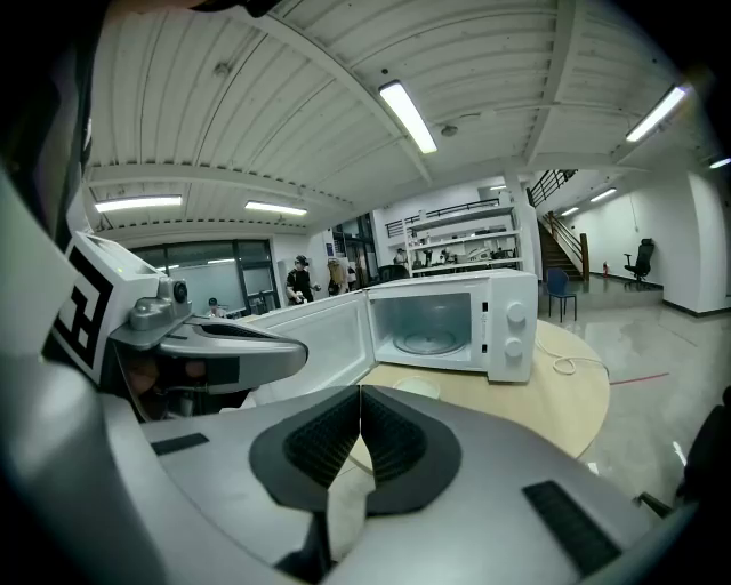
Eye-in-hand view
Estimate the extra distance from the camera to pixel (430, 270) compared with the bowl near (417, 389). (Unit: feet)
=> 9.0 feet
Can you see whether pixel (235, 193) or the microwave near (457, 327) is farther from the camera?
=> Pixel (235, 193)
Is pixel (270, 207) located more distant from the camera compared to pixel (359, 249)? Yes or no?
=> No
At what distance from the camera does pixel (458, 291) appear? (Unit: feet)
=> 1.2 feet
